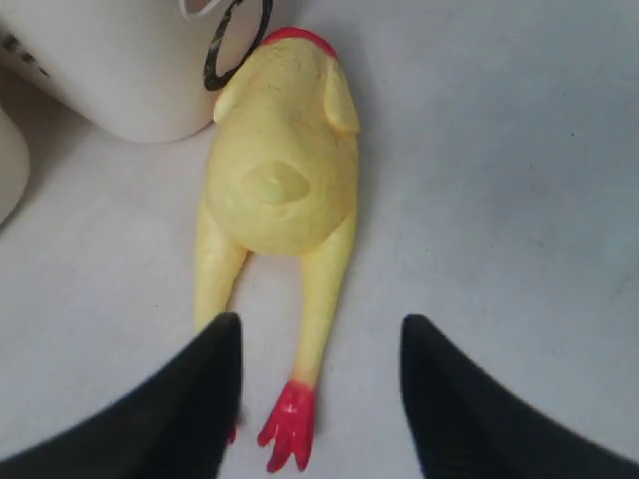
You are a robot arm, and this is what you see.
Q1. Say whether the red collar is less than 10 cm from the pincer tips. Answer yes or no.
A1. no

